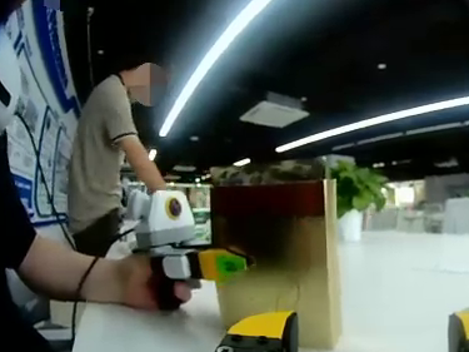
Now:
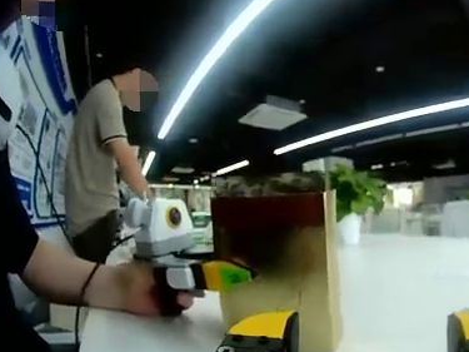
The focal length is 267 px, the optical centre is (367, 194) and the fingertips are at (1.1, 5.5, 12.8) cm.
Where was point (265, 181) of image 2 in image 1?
[264, 169]
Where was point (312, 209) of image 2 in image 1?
[311, 198]
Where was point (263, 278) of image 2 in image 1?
[260, 269]
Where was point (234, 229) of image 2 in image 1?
[232, 218]
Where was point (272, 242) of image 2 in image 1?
[270, 232]
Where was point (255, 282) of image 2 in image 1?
[252, 273]
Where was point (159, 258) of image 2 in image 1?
[157, 248]
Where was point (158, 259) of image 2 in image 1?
[155, 250]
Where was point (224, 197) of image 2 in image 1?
[222, 186]
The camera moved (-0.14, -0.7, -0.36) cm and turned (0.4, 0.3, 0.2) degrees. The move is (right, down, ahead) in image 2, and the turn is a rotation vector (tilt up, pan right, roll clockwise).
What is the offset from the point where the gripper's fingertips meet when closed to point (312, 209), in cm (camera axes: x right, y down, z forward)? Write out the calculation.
Match in image 1: (311, 198)
Lens distortion: small
With the camera's turn undone = (311, 198) rotated by (-0.4, -0.3, -0.2) degrees = (310, 200)
Disparity in y = 200 - 209 = -9 px, too small to triangulate
Depth ≈ 22.7 cm
Right of the camera = (x - centre x) * depth / focal length = (312 - 367) * 22.7 / 267 = -4.7 cm
Down from the camera = (y - centre y) * depth / focal length = (209 - 194) * 22.7 / 267 = 1.3 cm
Offset = (right, down, depth) - fingertips = (-4.7, 1.3, 22.7) - (1.1, 5.5, 12.8) = (-5.8, -4.2, 9.9) cm
Between the fingers? no
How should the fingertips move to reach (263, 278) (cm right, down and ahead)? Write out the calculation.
Match in image 1: (260, 269)
Lens distortion: too large to triangulate
Depth ≈ 23.0 cm
Right of the camera ≈ -9.9 cm
Down from the camera ≈ 8.0 cm
Offset = (right, down, depth) - fingertips = (-9.9, 8.0, 23.0) - (1.1, 5.5, 12.8) = (-11.0, 2.5, 10.2) cm
Between the fingers? no
